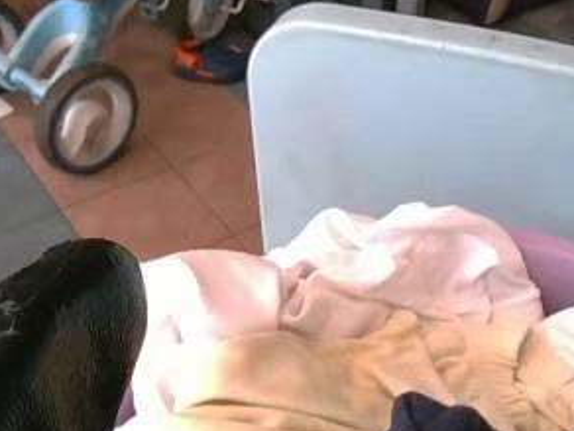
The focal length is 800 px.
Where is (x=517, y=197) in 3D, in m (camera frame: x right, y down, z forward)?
(0.119, -0.009, 0.404)

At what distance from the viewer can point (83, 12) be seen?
1.186m

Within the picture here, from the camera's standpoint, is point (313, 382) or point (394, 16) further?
point (394, 16)

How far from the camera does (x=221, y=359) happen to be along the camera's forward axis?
264 mm

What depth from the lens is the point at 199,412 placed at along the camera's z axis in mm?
250

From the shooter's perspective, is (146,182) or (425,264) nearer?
(425,264)

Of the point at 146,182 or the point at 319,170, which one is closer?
the point at 319,170

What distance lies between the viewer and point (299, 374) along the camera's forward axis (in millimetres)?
270

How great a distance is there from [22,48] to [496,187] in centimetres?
98.8

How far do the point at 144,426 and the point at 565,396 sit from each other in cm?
16.3

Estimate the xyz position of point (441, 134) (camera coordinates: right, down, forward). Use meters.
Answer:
(0.079, -0.041, 0.402)

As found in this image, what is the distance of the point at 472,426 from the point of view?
220 millimetres

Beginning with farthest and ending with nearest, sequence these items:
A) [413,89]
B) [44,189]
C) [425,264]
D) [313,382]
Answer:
[44,189] > [413,89] > [425,264] > [313,382]

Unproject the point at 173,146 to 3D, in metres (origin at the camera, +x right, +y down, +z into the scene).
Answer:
(-0.171, -0.105, 1.237)

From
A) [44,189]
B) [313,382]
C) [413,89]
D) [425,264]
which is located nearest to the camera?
[313,382]

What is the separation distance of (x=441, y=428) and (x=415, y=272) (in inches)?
4.91

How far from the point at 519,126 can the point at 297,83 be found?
0.115 metres

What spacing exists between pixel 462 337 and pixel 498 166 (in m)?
0.108

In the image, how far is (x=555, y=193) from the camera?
39.6cm

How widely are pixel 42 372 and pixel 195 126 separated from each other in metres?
1.216

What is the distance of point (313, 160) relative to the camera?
1.432 ft

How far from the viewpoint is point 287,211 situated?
0.459m

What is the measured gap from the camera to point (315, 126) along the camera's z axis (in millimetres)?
425
